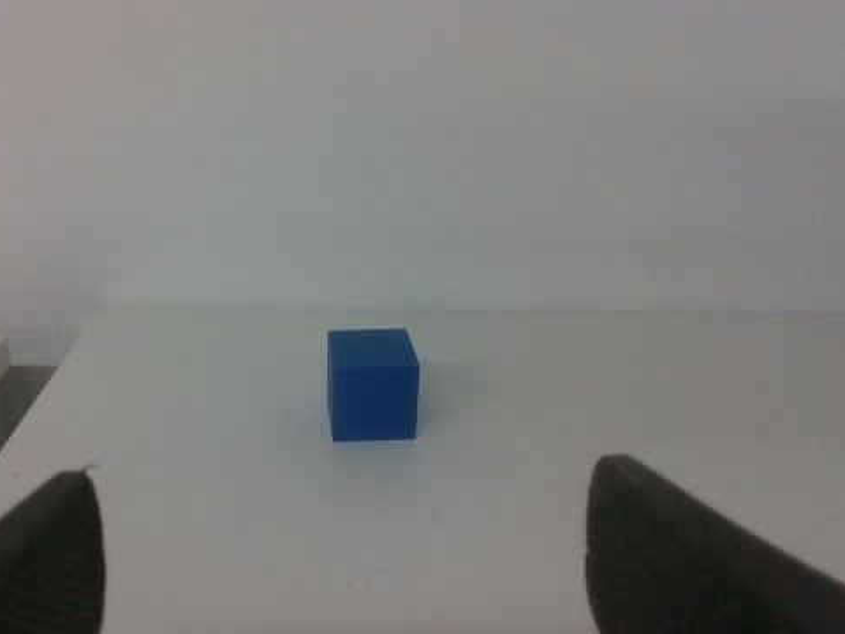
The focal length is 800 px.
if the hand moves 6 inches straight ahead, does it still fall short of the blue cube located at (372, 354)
yes

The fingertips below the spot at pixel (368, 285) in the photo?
yes

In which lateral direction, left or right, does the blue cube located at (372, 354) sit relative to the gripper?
right

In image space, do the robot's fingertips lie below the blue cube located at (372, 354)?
yes

